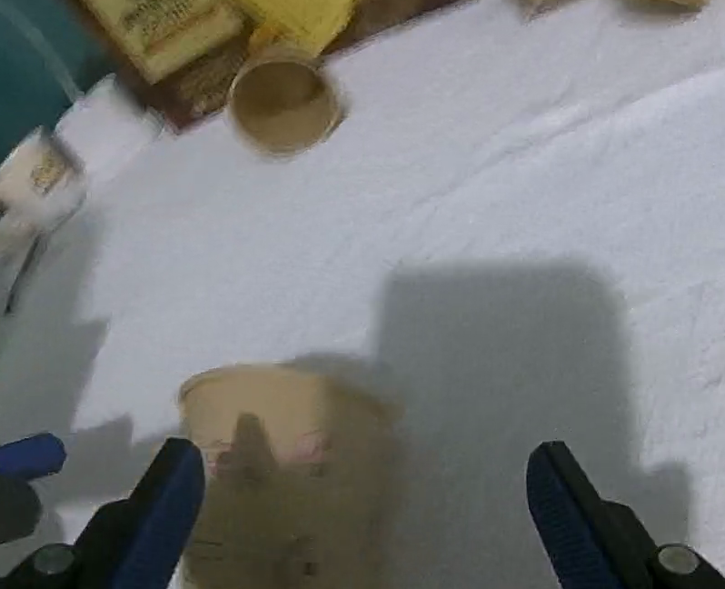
In terms of depth, which comes first from the camera: the spot at pixel (571, 556) or the spot at pixel (154, 104)? Use a full sentence. Comparing how far the spot at pixel (571, 556) and the spot at pixel (154, 104) are from the camera, the nearer is the spot at pixel (571, 556).
I'm trying to tell which is farther from the camera, the spot at pixel (650, 347) or the spot at pixel (97, 383). Use a full sentence. Between the spot at pixel (650, 347) and the spot at pixel (97, 383), the one lying at greater depth is the spot at pixel (97, 383).
Compute the depth of the spot at pixel (681, 161) in camera coordinates. Give it in inches. Tell me briefly. The depth of the spot at pixel (681, 161) is 8.5 inches.
what is distance of the spot at pixel (468, 391) to the camera
Give it in inches. Use a full sentence. From the viewpoint of this photo, the spot at pixel (468, 391) is 8.2 inches away.
How far into the scene is the spot at pixel (371, 197), counting from the camera (inches)? Use a full sentence. Judging by eye, the spot at pixel (371, 197) is 12.1 inches from the camera.
